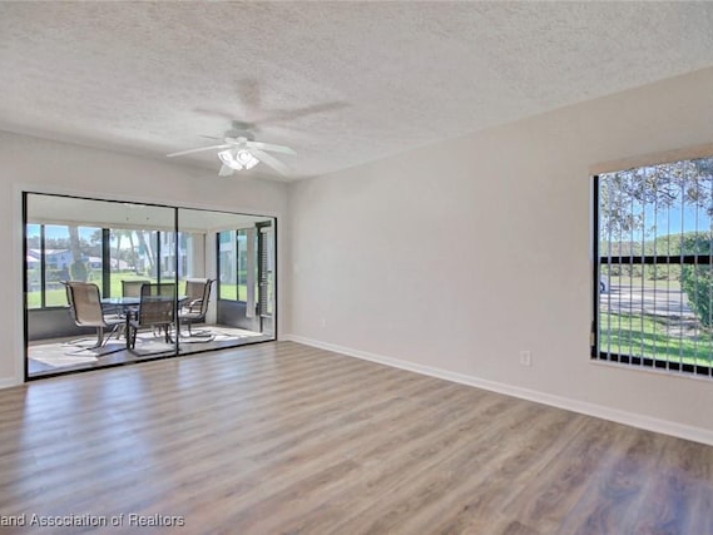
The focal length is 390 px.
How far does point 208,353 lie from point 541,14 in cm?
516

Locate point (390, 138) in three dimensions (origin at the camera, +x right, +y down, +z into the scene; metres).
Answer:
(0.36, -1.37, 4.17)

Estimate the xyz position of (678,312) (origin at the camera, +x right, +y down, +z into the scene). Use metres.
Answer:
(2.36, 0.33, 2.86)

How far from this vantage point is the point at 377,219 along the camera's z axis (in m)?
5.00

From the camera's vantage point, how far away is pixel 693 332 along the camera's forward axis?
2800 millimetres

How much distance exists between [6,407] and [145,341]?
8.61 feet

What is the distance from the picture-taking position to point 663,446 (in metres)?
2.65

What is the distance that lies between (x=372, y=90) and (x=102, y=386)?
3.82 metres

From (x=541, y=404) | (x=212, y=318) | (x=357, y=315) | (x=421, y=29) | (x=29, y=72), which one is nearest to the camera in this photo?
(x=421, y=29)

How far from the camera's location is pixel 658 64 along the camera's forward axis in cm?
266

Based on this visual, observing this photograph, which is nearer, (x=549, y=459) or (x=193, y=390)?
(x=549, y=459)

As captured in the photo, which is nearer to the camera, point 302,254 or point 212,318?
point 302,254

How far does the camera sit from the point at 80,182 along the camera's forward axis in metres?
4.39

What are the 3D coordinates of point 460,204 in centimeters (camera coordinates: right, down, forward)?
(109, -66, 411)

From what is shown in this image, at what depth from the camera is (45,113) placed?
344 cm

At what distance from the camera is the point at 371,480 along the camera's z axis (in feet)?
7.36

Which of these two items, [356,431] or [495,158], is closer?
[356,431]

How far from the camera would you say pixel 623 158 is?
3039mm

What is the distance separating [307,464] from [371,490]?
18.6 inches

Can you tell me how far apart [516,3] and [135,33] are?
212cm

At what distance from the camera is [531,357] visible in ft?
11.8

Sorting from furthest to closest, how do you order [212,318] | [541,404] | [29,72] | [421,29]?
[212,318]
[541,404]
[29,72]
[421,29]

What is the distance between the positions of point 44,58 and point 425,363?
165 inches
